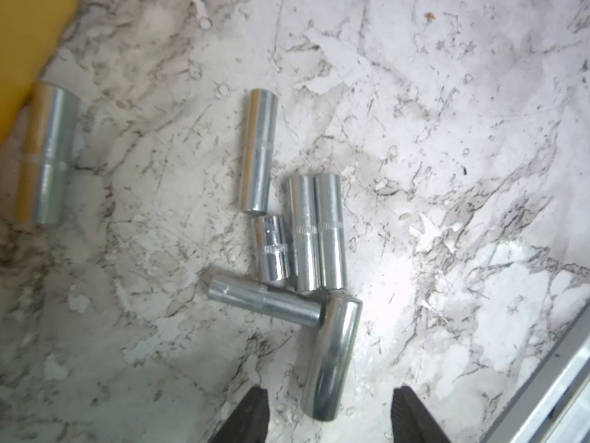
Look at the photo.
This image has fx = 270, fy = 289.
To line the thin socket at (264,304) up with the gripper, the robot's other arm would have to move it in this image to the right.
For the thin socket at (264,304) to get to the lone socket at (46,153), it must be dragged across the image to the left.
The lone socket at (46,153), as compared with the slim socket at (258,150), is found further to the left in the image.
